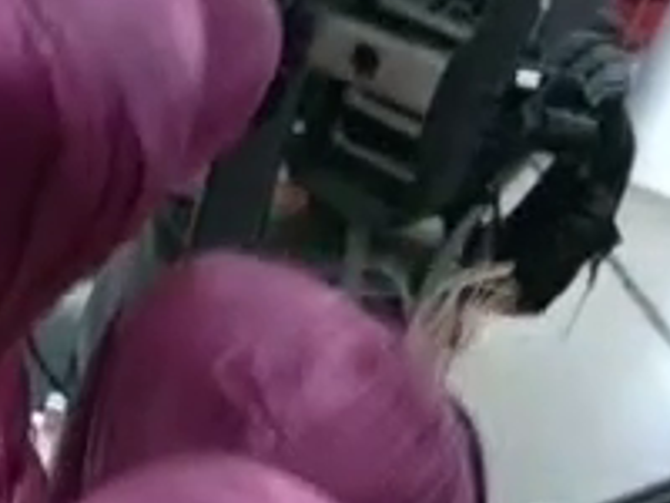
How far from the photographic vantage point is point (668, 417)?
3.40m

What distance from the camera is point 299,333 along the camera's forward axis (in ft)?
0.41

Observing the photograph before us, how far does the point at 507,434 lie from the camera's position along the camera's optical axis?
2991 mm

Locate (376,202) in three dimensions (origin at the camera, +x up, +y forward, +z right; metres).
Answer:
(0.009, 0.229, 0.007)

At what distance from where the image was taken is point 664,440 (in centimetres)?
324.2

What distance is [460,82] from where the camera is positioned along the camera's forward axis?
0.22m

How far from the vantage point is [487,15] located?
221 millimetres

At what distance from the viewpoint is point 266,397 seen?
0.397ft

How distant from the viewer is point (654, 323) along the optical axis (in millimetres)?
4130

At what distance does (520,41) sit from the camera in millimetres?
229
